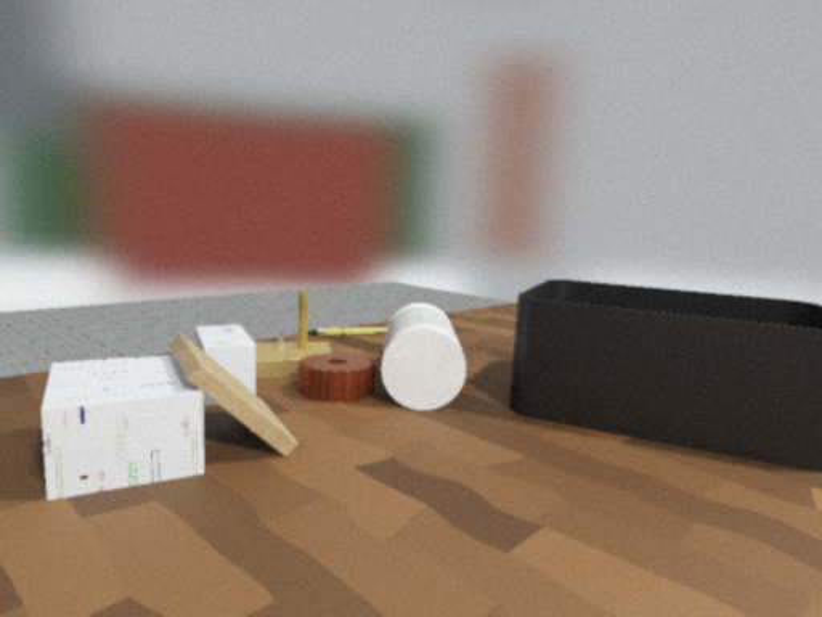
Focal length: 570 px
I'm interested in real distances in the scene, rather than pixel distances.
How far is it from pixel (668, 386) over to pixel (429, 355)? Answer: around 6.2 inches
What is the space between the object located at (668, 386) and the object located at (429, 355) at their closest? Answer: around 1.4 inches
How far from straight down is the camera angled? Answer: around 80°
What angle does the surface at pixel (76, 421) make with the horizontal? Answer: around 90°
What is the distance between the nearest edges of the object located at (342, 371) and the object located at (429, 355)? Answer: around 0.3 inches
